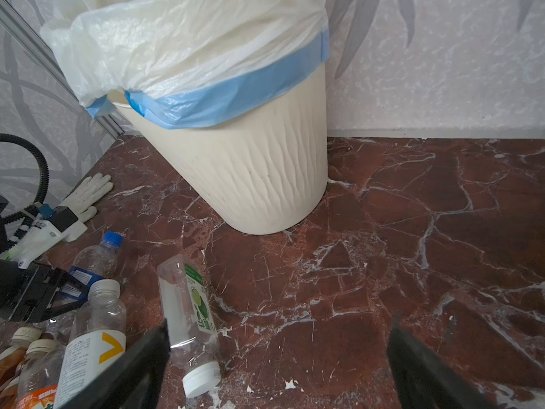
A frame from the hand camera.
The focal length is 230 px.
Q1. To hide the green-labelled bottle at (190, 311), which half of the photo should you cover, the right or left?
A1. left

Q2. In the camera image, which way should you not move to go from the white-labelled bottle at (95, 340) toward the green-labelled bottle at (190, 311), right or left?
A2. left

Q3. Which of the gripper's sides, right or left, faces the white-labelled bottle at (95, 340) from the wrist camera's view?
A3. left

